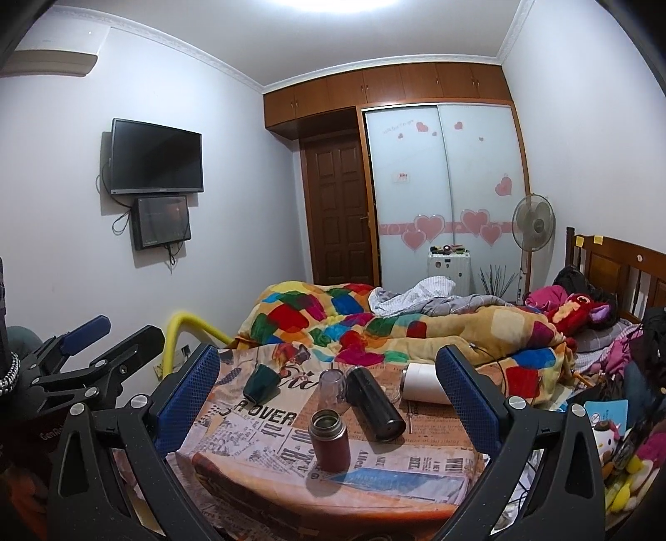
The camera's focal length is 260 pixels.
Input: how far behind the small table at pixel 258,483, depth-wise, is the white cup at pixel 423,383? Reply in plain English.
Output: by 0.13 m
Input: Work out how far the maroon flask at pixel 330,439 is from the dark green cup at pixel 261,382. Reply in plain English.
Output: The distance is about 0.29 m.
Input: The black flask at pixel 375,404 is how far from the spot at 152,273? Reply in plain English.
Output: Somewhere around 1.40 m.
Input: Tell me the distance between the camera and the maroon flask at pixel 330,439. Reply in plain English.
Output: The camera is 0.33 m from the maroon flask at pixel 330,439.
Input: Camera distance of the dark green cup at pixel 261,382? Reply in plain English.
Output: The dark green cup at pixel 261,382 sits about 0.57 m away.
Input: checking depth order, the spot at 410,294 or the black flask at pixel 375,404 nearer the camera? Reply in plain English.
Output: The black flask at pixel 375,404, it seems.
